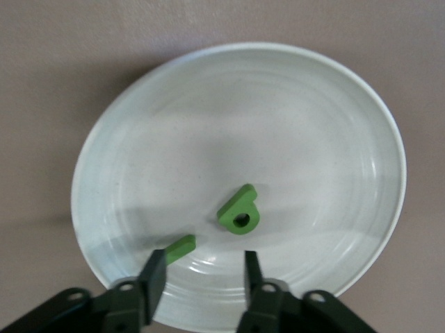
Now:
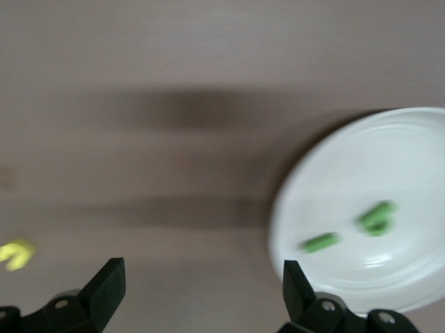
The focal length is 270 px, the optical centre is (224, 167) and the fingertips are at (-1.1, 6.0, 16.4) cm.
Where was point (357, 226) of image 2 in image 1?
[216, 223]
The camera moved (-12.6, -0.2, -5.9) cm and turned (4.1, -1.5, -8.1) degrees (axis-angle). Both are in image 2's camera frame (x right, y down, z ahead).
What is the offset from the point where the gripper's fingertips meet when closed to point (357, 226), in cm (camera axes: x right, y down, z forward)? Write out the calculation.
In image 1: (216, 223)
Lens distortion: small
With the camera's turn undone = (216, 223) rotated by (-4.1, 1.5, 8.1) degrees = (214, 242)
Disparity in x = 214 - 357 = -143 px
Pixels from centre = 214 - 224 = -10 px
Depth = (focal length * move right - pixels from centre * move ahead) / disparity = (270 * (-12.6) - (-10) * (-5.9)) / (-143) = (-3402 - 59) / (-143) = -3461 / (-143) = 24.2 cm
Right of the camera = (x - centre x) * depth / focal length = (357 - 224) * 24.2 / 270 = 11.9 cm
Down from the camera = (y - centre y) * depth / focal length = (226 - 167) * 24.2 / 270 = 5.3 cm
Offset = (right, down, depth) - fingertips = (11.9, 5.3, 24.2) - (-1.1, 6.0, 16.4) = (13.0, -0.7, 7.8) cm
Would the fingertips close on that exact spot? no
